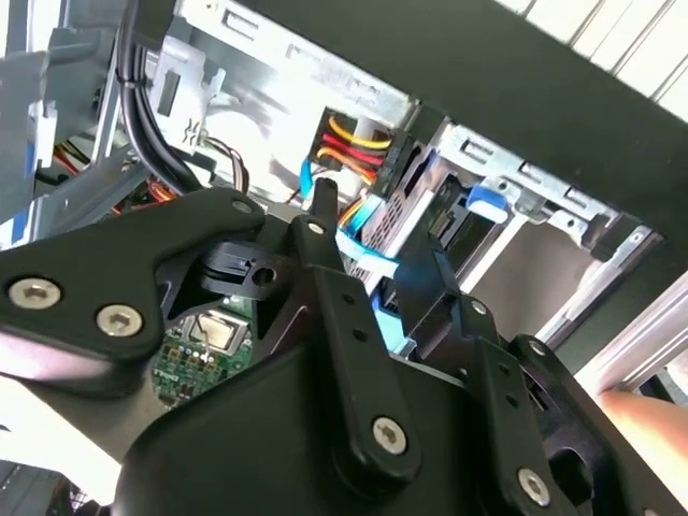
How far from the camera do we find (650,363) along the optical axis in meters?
0.432

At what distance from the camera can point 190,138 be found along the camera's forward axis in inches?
10.37

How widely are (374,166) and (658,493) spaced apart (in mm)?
117

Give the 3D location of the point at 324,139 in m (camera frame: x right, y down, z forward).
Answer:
(-0.008, -0.048, 0.174)

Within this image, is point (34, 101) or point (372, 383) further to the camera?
point (34, 101)

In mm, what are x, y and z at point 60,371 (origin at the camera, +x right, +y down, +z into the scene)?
(-41, 17, 61)

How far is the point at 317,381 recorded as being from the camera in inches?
3.01

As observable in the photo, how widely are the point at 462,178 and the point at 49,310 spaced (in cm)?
15.2

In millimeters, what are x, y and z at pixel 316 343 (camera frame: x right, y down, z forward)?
(-5, 17, 82)

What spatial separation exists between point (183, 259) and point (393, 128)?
0.093 metres

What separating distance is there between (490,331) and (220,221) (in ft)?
0.249

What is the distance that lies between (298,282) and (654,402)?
49.8 cm

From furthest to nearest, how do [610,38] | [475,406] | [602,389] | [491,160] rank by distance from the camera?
[602,389] > [610,38] > [491,160] > [475,406]

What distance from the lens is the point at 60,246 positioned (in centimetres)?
7.3

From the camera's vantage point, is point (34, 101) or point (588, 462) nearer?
point (588, 462)

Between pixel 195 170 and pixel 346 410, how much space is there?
30.0cm

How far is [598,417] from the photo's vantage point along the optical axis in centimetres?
10.1

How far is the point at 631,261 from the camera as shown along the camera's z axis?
17.5 centimetres

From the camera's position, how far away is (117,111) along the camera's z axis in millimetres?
212

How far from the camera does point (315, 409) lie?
71 mm

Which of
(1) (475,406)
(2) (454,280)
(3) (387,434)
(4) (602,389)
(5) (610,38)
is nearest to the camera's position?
(3) (387,434)

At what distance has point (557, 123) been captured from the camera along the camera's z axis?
0.144 metres
